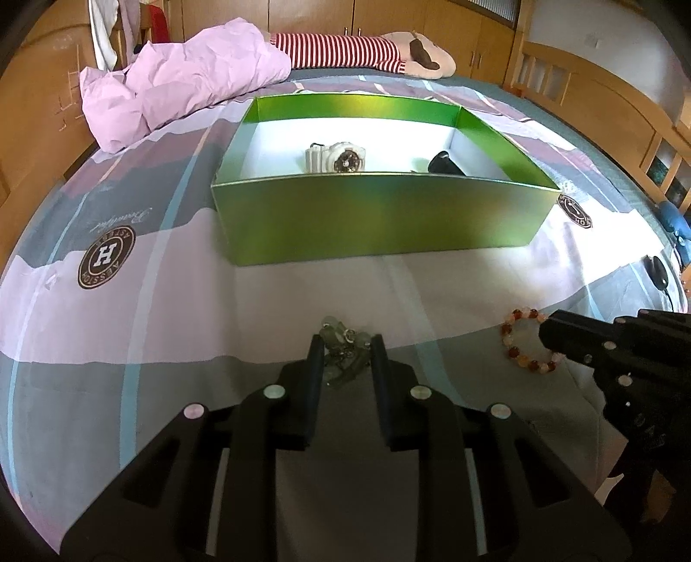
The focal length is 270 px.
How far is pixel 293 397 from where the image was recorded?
76mm

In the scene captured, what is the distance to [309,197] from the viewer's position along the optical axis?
0.498 ft

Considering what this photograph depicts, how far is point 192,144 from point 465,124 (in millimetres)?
404

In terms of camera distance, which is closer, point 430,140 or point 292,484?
point 292,484

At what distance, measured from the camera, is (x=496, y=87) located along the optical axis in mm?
1106

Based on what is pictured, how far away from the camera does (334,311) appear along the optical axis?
0.566ft

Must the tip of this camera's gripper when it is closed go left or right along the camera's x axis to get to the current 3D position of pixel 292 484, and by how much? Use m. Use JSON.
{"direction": "left", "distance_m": 0.027}

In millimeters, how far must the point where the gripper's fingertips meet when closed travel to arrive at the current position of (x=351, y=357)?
13

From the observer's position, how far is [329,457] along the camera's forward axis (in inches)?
4.54

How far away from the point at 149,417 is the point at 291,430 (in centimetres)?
12.6

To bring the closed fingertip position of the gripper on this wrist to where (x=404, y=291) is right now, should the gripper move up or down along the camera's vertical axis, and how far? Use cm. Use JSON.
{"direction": "up", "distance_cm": 2.3}

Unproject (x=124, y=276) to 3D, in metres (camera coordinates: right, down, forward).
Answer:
(-0.195, 0.001, 0.174)

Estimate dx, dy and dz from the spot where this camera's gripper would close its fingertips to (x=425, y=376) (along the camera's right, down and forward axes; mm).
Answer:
(49, 27, 17)

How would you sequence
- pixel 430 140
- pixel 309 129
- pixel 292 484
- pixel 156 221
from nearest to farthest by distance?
pixel 292 484 < pixel 156 221 < pixel 309 129 < pixel 430 140

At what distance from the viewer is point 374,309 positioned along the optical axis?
0.17 meters

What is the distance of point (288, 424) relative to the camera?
0.212 feet

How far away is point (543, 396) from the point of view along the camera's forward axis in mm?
134

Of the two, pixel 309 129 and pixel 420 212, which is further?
pixel 309 129

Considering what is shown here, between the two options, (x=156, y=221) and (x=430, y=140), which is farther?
(x=430, y=140)

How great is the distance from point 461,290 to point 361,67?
41.88 inches

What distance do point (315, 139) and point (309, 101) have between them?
0.173 feet

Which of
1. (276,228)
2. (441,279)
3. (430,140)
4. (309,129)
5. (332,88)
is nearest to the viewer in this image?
(276,228)

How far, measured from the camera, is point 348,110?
0.29m

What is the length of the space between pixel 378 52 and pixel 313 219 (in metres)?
1.06

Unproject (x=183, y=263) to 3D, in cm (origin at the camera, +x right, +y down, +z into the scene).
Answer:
(-13.1, -0.9, 18.7)

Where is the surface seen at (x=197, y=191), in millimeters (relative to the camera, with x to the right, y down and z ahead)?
(-162, -91, 248)

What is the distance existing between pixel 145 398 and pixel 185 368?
0.04 metres
